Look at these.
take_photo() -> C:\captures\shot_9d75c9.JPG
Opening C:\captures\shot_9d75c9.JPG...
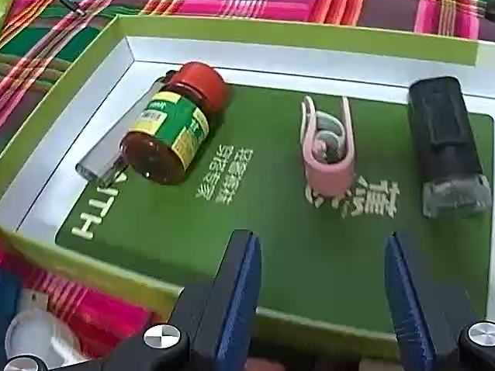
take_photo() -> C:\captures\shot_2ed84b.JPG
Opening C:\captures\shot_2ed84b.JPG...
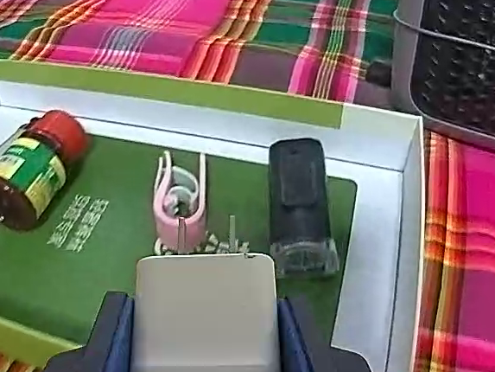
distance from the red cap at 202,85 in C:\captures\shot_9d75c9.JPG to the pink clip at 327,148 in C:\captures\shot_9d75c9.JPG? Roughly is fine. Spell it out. Seven centimetres.
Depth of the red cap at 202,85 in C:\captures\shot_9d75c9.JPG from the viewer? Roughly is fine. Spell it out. Twenty-two centimetres.
